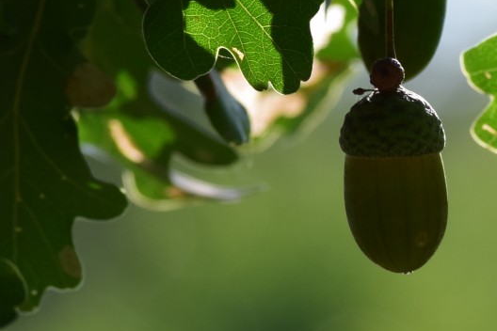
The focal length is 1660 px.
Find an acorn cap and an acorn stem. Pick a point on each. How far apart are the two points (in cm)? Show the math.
Acorn cap: at (392, 126), depth ≈ 25.2 cm
Acorn stem: at (388, 10), depth ≈ 24.9 cm
Offset across the image ≈ 1.7 cm
Depth offset = 25.2 - 24.9 = 0.3 cm
Straight-line distance = √(offset across the image² + depth offset²) = √(1.7² + 0.3²) = 1.7 cm
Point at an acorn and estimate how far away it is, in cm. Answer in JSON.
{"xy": [392, 172], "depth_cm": 24.8}
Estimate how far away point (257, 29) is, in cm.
22.5
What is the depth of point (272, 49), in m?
0.226
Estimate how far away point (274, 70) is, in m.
0.226
